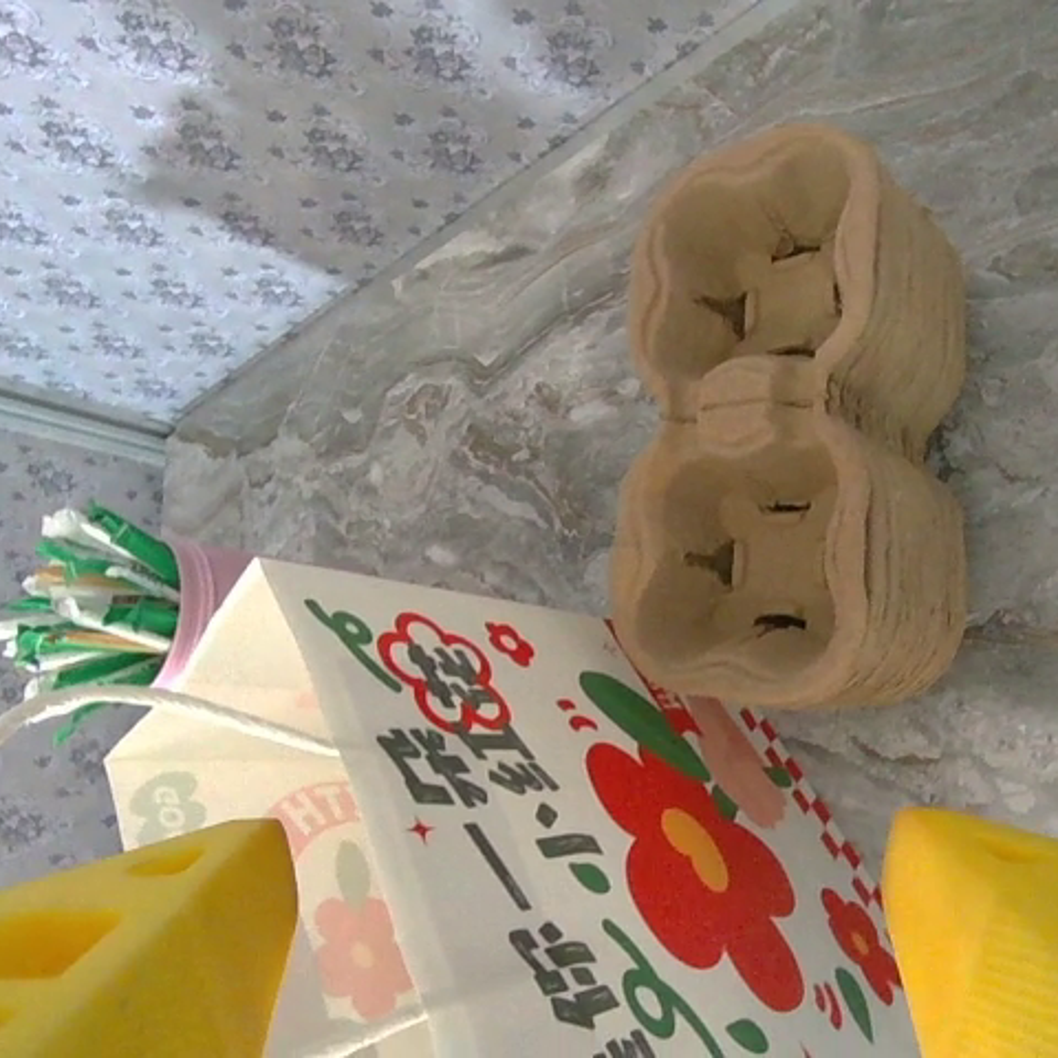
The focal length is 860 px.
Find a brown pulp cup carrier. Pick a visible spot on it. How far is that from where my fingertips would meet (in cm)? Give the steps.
Where the fingertips would meet: pixel (590, 856), depth ≈ 9.3 cm
Brown pulp cup carrier: pixel (790, 545), depth ≈ 33.9 cm
Ahead = object depth - fingertip depth = 33.9 - 9.3 = 24.6 cm
Right of the fingertips ≈ 8.1 cm
Down from the fingertips ≈ -2.9 cm
Straight-line distance = √(ahead² + right² + down²) = √(24.6² + 8.1² + (-2.9)²) = 26.1 cm
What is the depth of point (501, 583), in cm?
57.1
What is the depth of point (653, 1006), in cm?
23.3
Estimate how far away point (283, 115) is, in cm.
59.2
